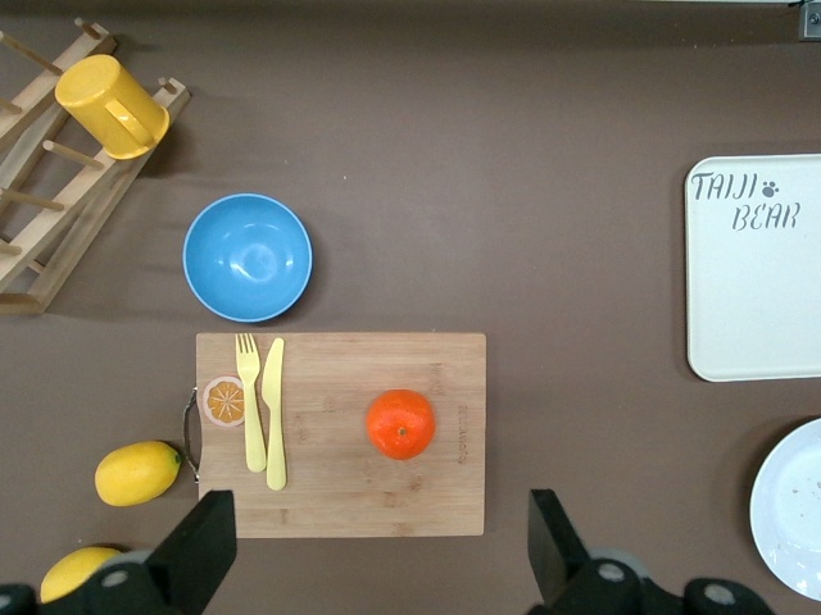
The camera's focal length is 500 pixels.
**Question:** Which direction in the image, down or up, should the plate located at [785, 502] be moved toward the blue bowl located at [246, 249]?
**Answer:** up

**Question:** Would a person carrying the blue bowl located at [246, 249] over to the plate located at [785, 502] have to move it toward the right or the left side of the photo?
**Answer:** right

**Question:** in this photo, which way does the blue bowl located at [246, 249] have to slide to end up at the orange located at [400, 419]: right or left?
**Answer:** right

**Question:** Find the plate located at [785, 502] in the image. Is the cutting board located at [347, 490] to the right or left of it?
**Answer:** left

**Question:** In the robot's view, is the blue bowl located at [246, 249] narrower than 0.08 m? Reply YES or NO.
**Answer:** NO

